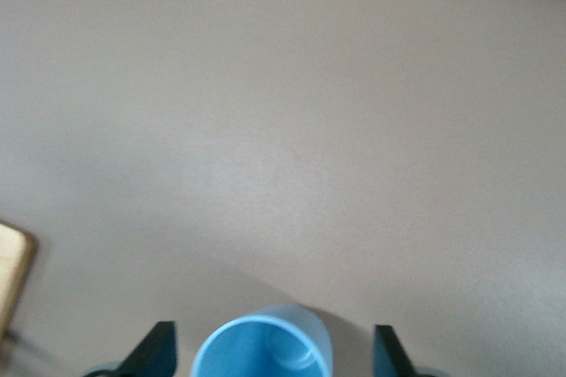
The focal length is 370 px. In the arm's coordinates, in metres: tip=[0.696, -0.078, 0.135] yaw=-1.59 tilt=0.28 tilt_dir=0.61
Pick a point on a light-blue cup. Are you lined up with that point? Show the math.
Light-blue cup: pixel (262, 370)
Where the gripper would land: (295, 327)
Gap right in the image ≈ -0.038 m
Gap up in the image ≈ -0.044 m
Image right, in the arm's axes = (cos(yaw), sin(yaw)) = (cos(-1.59), sin(-1.59)) = (-0.019, -1.000)
Image up, in the arm's axes = (-sin(yaw), cos(yaw)) = (1.000, -0.019)
Move = gap right × image right + gap up × image up = -0.038 × (-0.019, -1.000) + (-0.044) × (1.000, -0.019) = (-0.043, 0.039) m
New position = tip + move = (0.696, -0.078) + (-0.043, 0.039) = (0.653, -0.039) m
Length of the move = √((-0.043)² + 0.039²) = 0.058 m
Lined up (within 0.02 m)? 0.058 ≥ 0.02, so no
